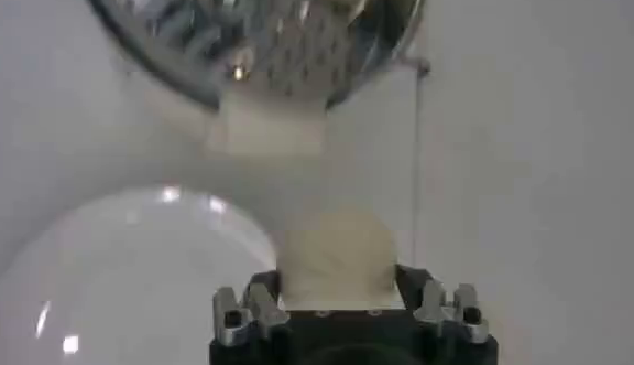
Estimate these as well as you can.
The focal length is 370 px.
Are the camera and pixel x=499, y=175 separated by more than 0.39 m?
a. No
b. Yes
b
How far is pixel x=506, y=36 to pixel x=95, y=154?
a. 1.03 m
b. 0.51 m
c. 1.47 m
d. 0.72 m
d
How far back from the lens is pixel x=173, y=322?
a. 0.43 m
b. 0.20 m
a
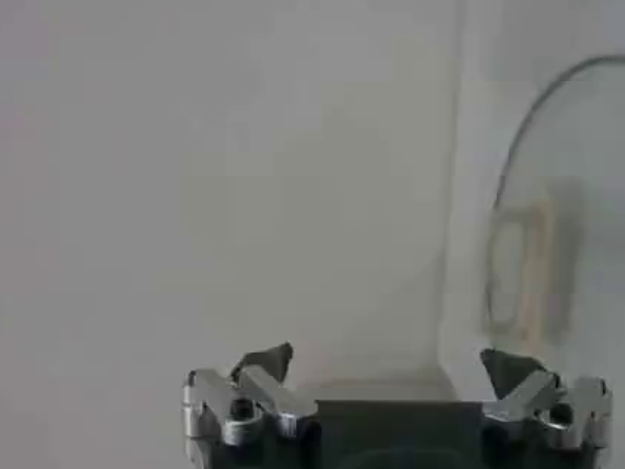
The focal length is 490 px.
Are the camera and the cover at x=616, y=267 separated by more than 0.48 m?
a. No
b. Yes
a
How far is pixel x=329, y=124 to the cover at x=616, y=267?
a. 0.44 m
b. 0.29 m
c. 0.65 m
a
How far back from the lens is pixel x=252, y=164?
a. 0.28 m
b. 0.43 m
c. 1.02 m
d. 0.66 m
d
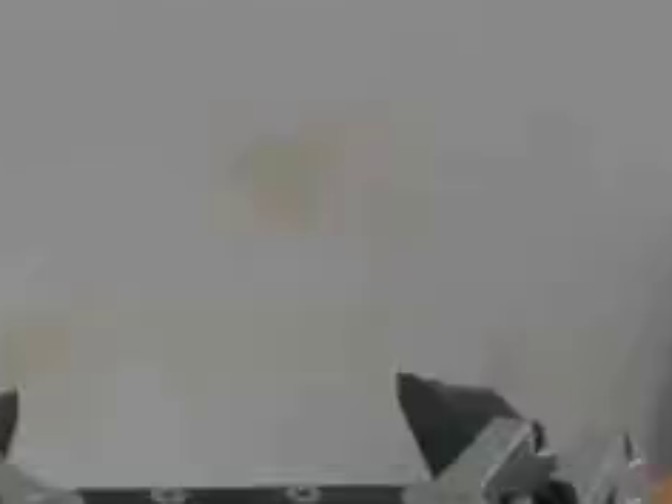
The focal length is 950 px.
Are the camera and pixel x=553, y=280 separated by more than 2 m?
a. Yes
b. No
b
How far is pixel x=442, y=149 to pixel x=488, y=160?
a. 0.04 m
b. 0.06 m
a
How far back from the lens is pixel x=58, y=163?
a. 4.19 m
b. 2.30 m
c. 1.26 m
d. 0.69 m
d
